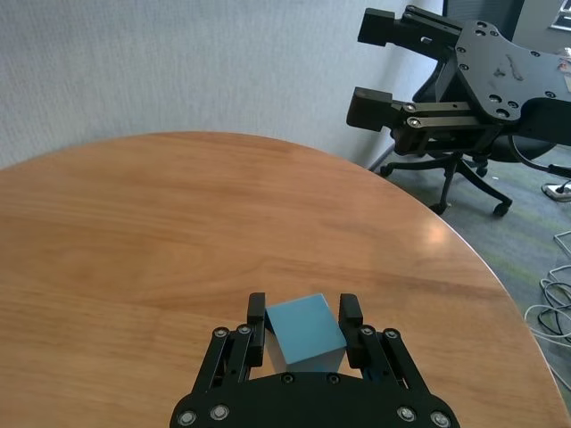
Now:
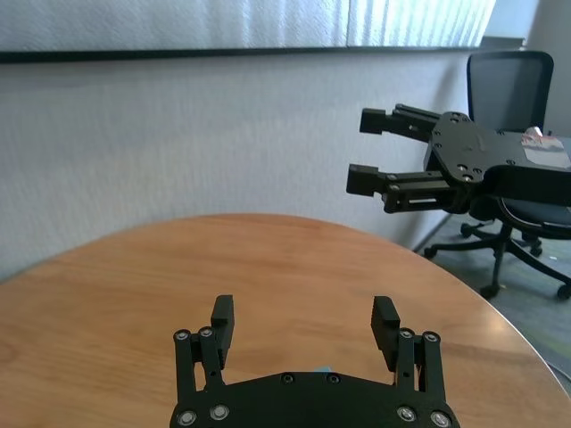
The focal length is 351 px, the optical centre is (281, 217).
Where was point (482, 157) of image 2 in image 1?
[517, 86]
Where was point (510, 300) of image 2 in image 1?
[455, 218]
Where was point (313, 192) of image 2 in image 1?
[277, 106]
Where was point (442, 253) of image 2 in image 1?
[397, 172]
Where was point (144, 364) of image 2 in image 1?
[99, 312]
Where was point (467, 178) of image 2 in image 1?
[502, 115]
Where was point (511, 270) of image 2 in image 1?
[457, 189]
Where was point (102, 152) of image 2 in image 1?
[13, 47]
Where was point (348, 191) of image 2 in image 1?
[348, 121]
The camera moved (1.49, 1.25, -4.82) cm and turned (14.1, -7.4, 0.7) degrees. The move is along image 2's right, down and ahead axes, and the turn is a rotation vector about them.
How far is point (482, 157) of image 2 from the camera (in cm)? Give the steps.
In image 1: (517, 86)
Lens distortion: small
With the camera's turn undone = (517, 86) rotated by (-14.1, 7.4, -0.7) degrees = (570, 167)
Disparity in x = 570 − 482 = 88 px
Pixels from centre = 570 − 281 = 289 px
Depth = (focal length × move right − pixels from centre × move ahead) / disparity = (351 × 1.49 − 289 × (-4.82)) / 88 = (522.99 − (-1392.98)) / 88 = 1915.97 / 88 = 21.8 cm
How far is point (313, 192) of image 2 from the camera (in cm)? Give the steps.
In image 1: (277, 106)
Lens distortion: small
With the camera's turn undone = (277, 106) rotated by (-14.1, 7.4, -0.7) degrees = (321, 195)
Disparity in x = 321 − 313 = 8 px, too small to triangulate
Estimated depth ≈ 92.0 cm
